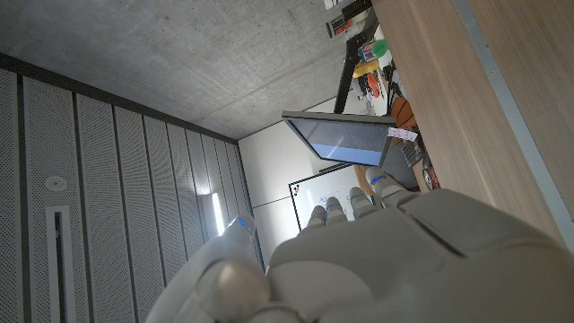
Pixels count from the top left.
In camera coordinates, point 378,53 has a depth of 36.3 in.
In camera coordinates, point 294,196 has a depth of 82.9 in.
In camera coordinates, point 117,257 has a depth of 45.6 in.
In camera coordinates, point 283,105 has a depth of 85.7 in.
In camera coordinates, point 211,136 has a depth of 87.3 in.
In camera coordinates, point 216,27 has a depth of 44.3 in.
